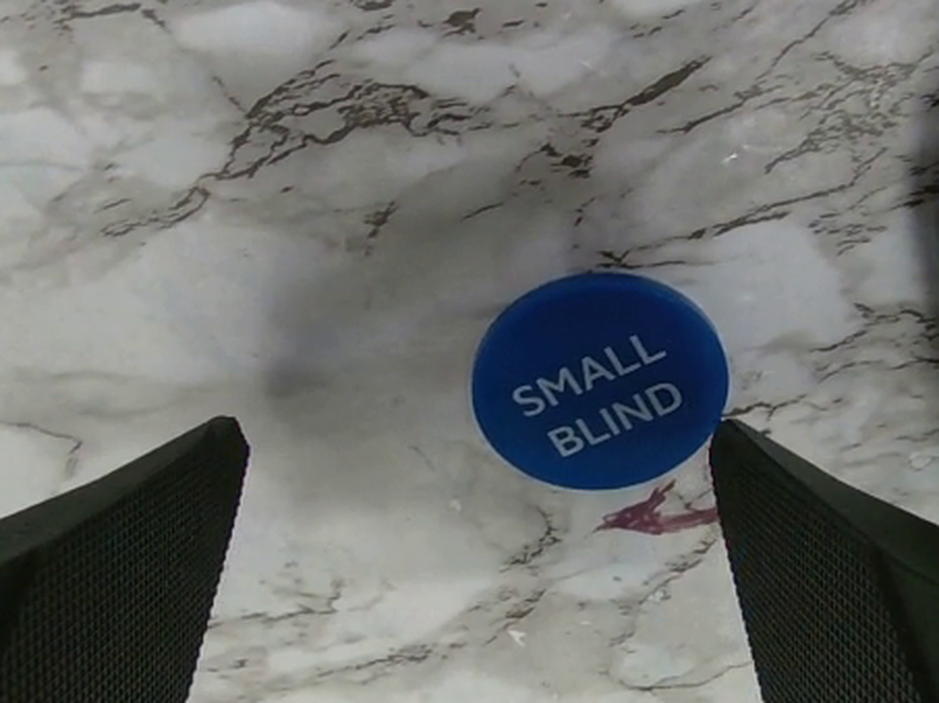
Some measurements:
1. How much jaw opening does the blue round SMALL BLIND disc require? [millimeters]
48 millimeters.
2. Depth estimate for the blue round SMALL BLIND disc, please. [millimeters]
153 millimeters.
